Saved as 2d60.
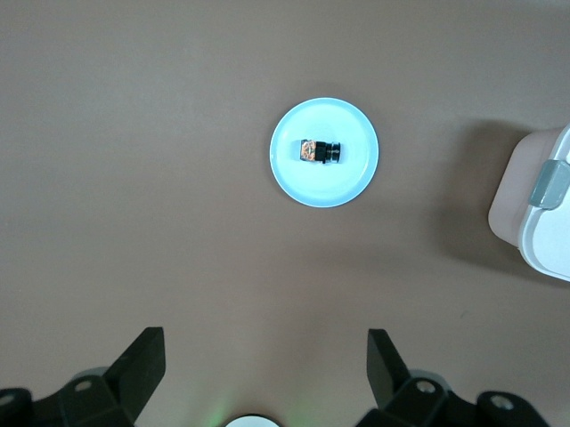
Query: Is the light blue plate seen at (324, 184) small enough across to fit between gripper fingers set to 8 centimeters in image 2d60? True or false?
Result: False
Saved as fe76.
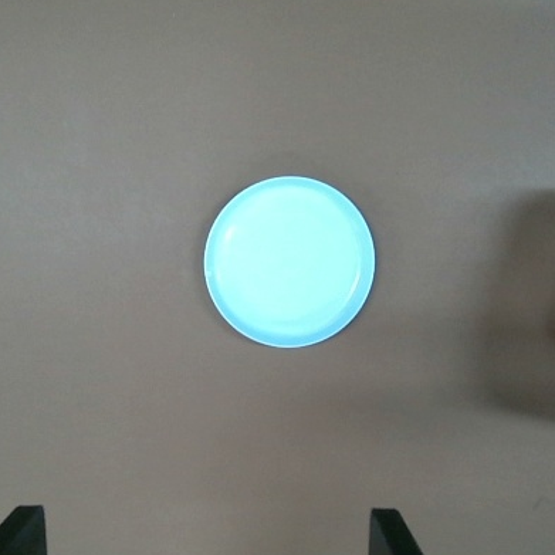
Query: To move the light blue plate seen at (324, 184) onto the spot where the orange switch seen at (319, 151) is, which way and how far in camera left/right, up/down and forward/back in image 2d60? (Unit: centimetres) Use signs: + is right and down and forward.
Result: [-1.3, -5.3, -3.8]
